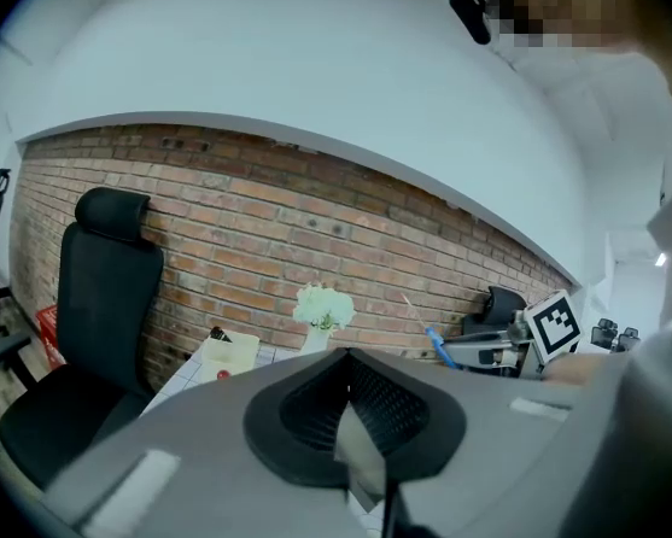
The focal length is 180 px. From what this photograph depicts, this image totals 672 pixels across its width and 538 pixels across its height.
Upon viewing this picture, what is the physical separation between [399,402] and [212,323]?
2.262 ft

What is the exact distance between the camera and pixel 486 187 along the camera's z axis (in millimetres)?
523

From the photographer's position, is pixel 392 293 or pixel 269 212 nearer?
pixel 269 212

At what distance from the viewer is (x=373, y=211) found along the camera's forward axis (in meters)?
0.605

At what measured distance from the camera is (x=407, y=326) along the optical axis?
68.1 centimetres

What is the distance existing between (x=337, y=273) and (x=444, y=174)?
48.6 centimetres

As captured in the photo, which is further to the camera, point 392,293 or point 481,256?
point 481,256

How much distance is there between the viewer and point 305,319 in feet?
1.217

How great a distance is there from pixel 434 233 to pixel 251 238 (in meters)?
0.673

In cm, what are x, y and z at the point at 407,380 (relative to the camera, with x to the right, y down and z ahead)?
(2.9, 4.8, 6.8)

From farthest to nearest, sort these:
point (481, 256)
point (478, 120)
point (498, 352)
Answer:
point (481, 256), point (478, 120), point (498, 352)

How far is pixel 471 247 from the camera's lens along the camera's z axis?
69.8cm

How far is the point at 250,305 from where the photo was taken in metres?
0.578

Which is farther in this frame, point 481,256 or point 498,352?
point 481,256

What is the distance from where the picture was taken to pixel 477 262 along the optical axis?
2.340 ft

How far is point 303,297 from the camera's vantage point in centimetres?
39.5

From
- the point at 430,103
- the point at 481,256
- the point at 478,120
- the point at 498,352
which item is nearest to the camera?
the point at 498,352

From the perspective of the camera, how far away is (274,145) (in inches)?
20.65

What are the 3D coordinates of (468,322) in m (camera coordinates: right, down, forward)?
(0.546, 0.231, 0.638)

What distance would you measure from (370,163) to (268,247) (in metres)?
0.422

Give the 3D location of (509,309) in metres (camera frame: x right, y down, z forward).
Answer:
(0.796, 0.200, 0.633)

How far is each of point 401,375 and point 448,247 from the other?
756 mm

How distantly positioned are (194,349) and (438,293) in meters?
0.973
